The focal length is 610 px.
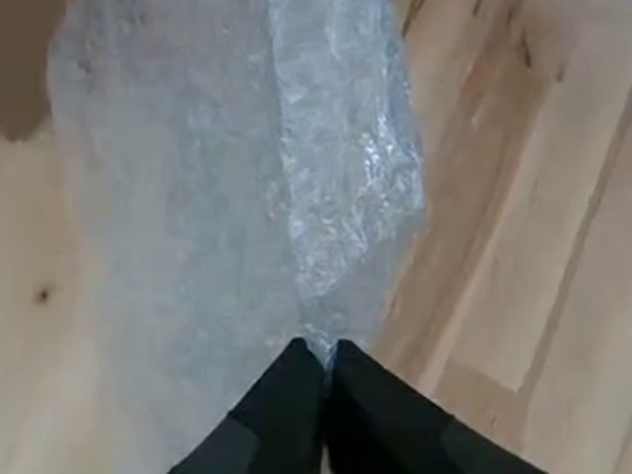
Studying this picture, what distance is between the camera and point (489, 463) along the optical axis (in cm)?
6.3

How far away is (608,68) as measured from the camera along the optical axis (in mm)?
472

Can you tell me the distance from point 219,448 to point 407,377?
12.21 inches

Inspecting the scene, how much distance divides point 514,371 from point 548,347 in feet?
0.10

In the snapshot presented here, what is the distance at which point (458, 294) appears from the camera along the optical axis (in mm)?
387

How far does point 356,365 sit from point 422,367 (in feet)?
0.94

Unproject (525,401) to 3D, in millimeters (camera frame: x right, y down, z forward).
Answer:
(125, 99, 372)

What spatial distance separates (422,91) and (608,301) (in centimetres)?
18.6

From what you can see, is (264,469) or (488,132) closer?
(264,469)

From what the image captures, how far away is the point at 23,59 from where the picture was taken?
1.055 feet

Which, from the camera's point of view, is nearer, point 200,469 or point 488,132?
point 200,469

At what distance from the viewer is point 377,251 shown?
12.2 cm

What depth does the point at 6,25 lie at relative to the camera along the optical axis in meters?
0.29

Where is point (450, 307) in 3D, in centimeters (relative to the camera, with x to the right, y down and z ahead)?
(8.2, 4.4, 38.3)

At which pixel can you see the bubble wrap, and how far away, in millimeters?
[309,335], 104 millimeters

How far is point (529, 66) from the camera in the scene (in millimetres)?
459

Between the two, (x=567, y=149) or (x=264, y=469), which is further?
(x=567, y=149)

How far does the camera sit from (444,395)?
0.36m
